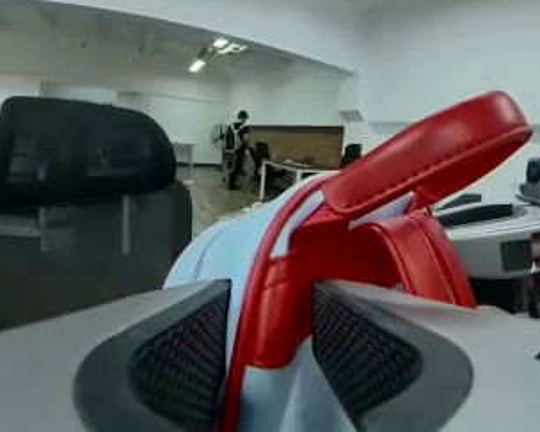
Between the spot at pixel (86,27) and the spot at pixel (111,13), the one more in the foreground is the spot at pixel (111,13).
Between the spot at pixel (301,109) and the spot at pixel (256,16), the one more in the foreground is the spot at pixel (256,16).
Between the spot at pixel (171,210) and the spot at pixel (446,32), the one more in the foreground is the spot at pixel (171,210).
